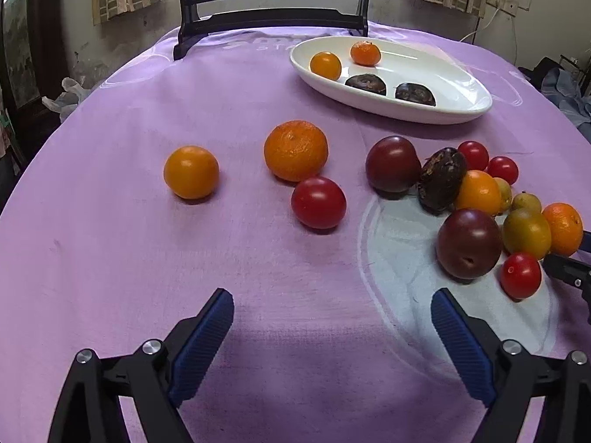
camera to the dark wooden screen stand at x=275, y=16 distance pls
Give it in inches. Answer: 15.5
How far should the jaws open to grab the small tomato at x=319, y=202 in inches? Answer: 1.3
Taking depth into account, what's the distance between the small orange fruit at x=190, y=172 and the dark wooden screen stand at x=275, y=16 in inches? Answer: 17.0
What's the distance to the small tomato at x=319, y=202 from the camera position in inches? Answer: 5.9
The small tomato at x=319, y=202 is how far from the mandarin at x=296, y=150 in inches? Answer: 1.7
